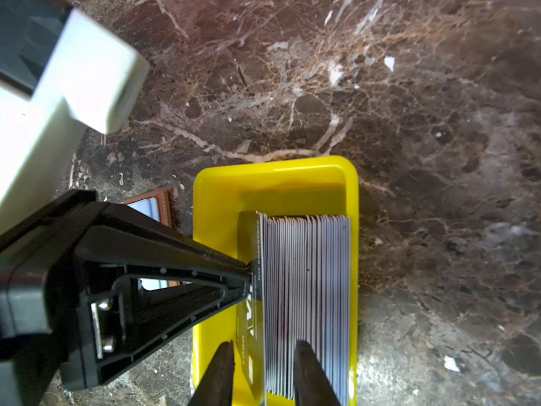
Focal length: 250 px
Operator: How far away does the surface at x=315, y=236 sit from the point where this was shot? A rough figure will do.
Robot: Roughly 12 centimeters.
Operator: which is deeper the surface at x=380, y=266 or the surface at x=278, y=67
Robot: The surface at x=278, y=67.
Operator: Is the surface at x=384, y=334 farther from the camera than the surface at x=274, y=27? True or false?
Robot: False.
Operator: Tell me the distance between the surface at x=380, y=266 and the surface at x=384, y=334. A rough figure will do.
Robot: Roughly 4 centimeters.
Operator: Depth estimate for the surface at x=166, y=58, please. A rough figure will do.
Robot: Roughly 22 centimeters.
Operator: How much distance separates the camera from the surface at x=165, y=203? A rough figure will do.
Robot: Roughly 21 centimeters.
